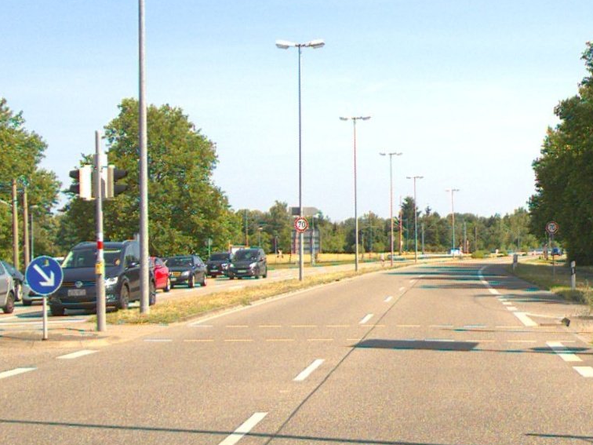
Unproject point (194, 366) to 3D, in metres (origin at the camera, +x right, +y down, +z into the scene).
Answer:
(-1.32, 1.80, 16.88)

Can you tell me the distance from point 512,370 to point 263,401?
4.51 metres

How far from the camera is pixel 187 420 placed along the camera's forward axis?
11698 millimetres

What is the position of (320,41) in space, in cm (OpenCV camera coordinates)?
(108, -766, 5701)

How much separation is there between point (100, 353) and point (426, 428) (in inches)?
368

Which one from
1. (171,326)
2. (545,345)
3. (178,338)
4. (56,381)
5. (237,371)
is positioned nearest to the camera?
(56,381)

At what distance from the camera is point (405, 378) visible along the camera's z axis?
595 inches

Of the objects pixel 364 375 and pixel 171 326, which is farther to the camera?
pixel 171 326

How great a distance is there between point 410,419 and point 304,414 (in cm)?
105

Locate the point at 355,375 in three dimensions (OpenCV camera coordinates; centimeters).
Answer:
(72, 178, 1552)

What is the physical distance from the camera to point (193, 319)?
28.2 metres

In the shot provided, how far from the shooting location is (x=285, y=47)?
57291mm

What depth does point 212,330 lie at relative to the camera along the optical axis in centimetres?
2492

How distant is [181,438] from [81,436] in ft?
2.80

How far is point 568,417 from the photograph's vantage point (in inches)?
453

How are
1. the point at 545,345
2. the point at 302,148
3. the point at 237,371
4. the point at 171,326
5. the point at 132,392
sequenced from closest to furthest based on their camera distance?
the point at 132,392 < the point at 237,371 < the point at 545,345 < the point at 171,326 < the point at 302,148

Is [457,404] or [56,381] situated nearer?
[457,404]

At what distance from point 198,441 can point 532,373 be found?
641cm

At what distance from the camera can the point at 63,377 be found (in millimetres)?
15877

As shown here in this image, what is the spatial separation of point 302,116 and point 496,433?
47118mm

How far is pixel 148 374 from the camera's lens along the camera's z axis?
16.1 metres

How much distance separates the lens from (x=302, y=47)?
57267 millimetres

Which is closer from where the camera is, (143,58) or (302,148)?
(143,58)
